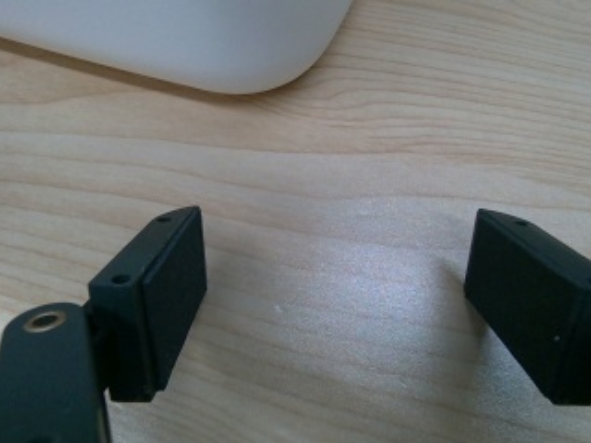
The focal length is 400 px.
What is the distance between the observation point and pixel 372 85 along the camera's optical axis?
0.456 ft

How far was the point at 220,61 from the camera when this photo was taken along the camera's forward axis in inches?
4.56

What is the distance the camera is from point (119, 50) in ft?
0.404

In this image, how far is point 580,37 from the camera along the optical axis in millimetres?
151

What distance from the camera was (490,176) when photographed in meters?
0.121

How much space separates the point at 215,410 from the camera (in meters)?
0.092

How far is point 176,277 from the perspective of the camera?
0.076m

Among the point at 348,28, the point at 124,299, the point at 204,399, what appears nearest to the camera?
the point at 124,299

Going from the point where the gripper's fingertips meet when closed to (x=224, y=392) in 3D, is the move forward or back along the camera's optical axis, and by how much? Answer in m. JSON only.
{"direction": "back", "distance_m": 0.019}

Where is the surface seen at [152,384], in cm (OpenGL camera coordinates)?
(-2.4, -2.7, -6.7)

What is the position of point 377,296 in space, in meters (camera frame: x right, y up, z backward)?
(0.021, -0.019, -0.104)

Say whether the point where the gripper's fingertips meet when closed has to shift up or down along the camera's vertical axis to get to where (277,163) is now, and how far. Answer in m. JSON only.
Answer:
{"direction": "up", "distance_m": 0.024}

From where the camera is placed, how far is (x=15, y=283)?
10.6cm

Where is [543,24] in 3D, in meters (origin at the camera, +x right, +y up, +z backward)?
(0.098, 0.077, -0.155)

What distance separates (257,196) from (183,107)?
43 mm

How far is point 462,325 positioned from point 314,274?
0.040 meters

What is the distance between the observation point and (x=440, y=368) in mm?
95

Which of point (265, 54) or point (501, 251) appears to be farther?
point (265, 54)

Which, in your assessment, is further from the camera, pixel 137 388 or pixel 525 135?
pixel 525 135

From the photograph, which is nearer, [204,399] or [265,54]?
[204,399]

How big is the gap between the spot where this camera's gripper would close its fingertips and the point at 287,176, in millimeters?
26

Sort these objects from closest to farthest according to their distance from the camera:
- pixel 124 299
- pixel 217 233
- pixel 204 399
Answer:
pixel 124 299 < pixel 204 399 < pixel 217 233

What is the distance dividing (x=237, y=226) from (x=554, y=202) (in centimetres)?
9.4

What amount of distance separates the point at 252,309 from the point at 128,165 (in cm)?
6.0

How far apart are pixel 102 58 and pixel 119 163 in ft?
0.116

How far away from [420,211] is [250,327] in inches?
2.27

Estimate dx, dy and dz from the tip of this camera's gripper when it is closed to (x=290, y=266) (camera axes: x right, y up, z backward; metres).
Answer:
(-0.012, -0.006, 0.004)
